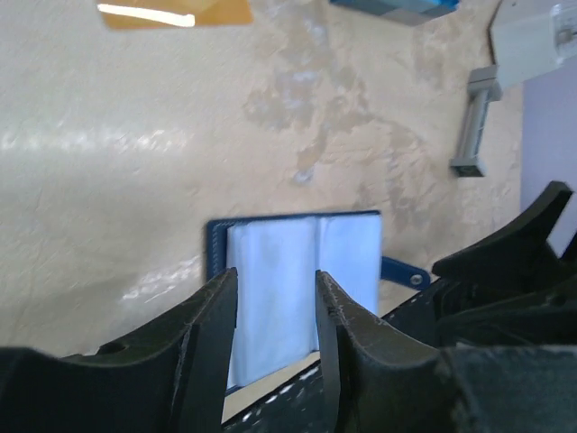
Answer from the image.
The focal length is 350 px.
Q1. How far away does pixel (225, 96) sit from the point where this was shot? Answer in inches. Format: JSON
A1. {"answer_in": 8}

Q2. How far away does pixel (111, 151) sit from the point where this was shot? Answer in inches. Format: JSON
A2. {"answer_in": 6}

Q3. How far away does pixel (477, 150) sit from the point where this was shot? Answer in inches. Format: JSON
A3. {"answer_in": 16}

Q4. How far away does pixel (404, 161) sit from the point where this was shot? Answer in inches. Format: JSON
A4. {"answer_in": 13}

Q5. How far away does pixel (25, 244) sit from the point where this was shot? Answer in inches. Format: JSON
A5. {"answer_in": 5}

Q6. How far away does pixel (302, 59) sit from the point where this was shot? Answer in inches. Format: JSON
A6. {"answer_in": 9}

